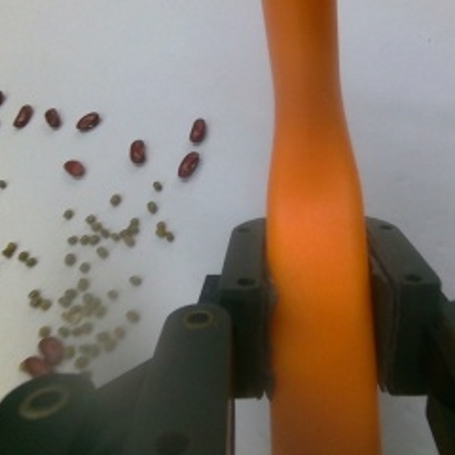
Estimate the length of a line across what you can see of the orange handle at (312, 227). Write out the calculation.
True span ≈ 1.9 cm
Opposite edges: (267, 228), (362, 226)
Apparent span = √((362 - 267)² + (228 - 226)²) = 95 px
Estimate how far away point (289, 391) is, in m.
0.076
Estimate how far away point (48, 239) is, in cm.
21.4
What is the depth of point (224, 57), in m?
0.253
